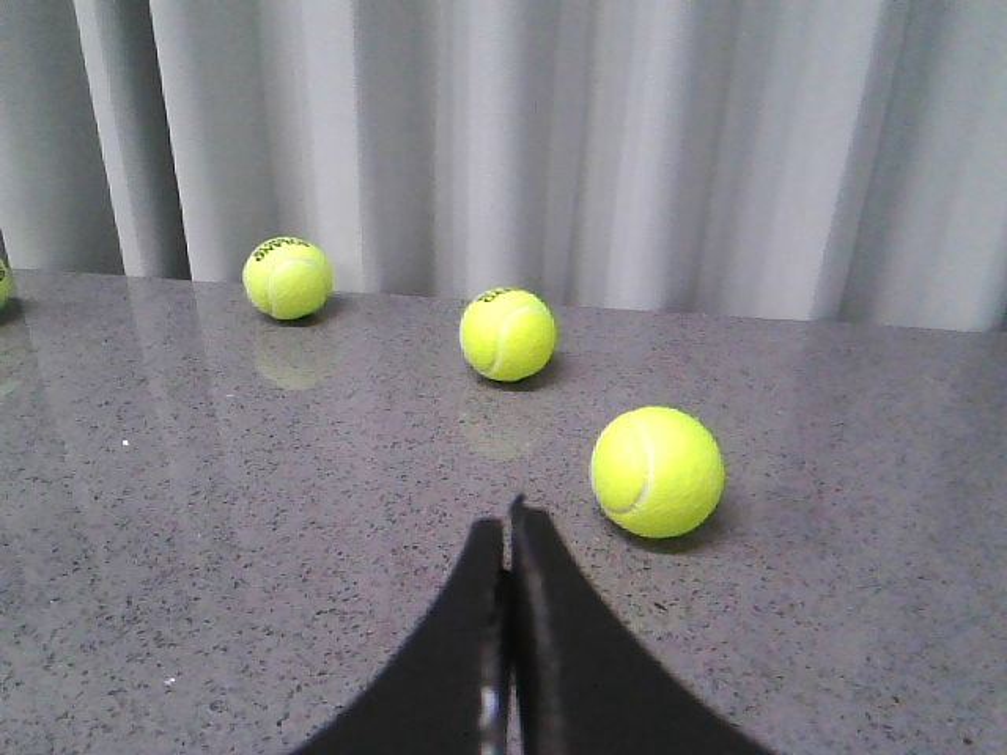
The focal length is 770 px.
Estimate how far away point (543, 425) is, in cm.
50.5
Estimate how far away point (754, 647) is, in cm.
33.9
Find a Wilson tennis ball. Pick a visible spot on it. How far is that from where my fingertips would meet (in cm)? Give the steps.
Where the fingertips would meet: at (518, 571), depth ≈ 11.7 cm
Wilson tennis ball: at (288, 274), depth ≈ 60.3 cm
Forward = object depth − fingertip depth = 60.3 − 11.7 = 48.6 cm
Right of the fingertips ≈ -16.6 cm
Down from the fingertips ≈ -9.8 cm
Distance = √(forward² + right² + down²) = √(48.6² + (-16.6)² + (-9.8)²) = 52.3 cm
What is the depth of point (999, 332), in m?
0.670
